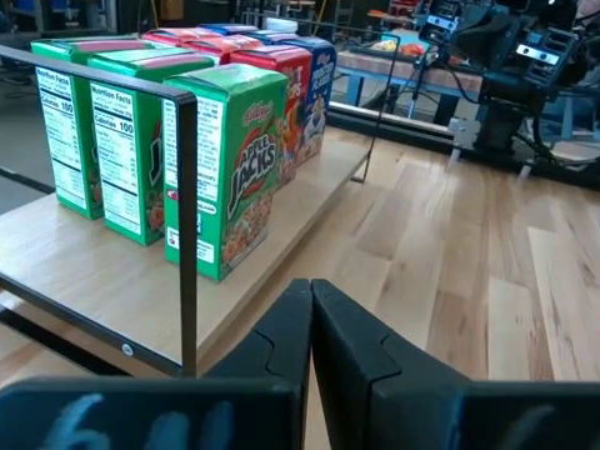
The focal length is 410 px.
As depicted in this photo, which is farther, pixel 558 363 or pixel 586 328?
pixel 586 328

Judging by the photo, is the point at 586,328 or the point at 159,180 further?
the point at 586,328

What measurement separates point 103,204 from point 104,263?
58 millimetres

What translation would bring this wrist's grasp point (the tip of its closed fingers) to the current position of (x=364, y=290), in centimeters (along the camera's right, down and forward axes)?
(5.0, 3.6, 24.1)

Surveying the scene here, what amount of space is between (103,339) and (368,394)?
20.1 cm

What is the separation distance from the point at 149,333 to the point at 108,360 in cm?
5.8

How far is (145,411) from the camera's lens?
0.112ft

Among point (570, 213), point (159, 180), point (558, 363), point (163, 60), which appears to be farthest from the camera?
point (570, 213)

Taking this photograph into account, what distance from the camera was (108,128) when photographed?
24.6 cm

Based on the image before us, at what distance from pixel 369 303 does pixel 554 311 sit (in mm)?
167

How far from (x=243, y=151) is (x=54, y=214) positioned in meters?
0.172

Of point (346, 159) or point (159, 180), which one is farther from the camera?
point (346, 159)

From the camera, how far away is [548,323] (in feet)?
1.139

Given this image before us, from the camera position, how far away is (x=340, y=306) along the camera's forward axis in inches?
3.41

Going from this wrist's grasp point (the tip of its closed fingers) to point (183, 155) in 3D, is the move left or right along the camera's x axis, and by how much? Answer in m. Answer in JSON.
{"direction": "left", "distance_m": 0.046}

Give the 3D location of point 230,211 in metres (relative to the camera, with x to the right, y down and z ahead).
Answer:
(-0.042, -0.008, 0.241)

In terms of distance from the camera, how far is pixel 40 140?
274.5cm

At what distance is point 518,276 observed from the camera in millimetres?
402

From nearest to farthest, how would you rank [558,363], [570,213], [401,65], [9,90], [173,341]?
[173,341]
[558,363]
[570,213]
[401,65]
[9,90]

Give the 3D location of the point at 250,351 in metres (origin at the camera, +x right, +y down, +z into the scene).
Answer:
(-0.008, 0.021, 0.065)

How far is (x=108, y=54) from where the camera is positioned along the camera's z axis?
9.37 inches

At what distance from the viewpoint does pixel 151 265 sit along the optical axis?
264mm

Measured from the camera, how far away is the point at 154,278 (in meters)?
0.255

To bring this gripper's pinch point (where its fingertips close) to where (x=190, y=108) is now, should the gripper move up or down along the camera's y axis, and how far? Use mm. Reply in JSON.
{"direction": "up", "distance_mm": 60}

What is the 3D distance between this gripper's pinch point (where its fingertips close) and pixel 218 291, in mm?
155

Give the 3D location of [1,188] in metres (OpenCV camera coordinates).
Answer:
(-1.656, -0.205, 2.141)

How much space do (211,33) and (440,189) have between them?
14.22 inches
